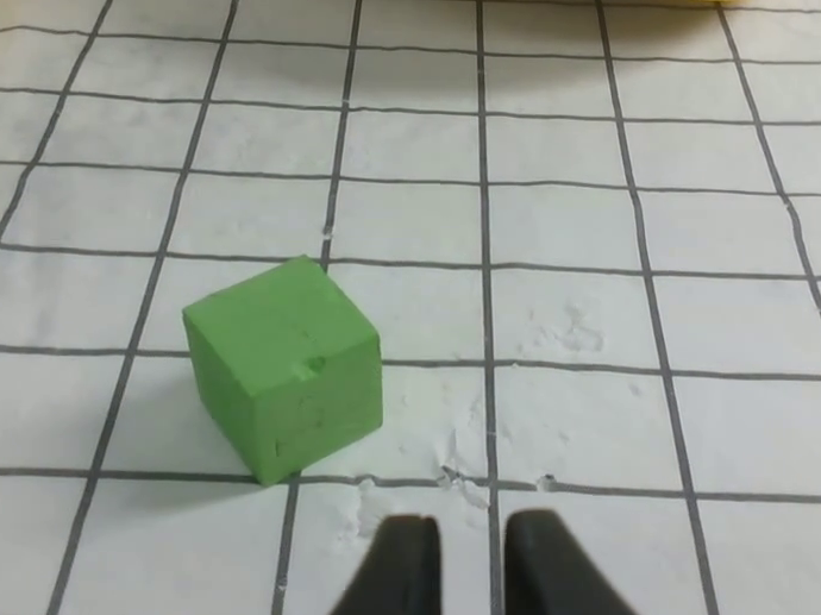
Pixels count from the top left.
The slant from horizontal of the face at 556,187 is 0°.
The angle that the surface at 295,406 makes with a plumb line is 2°.
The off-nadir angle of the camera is 47°.
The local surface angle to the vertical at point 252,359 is 88°.
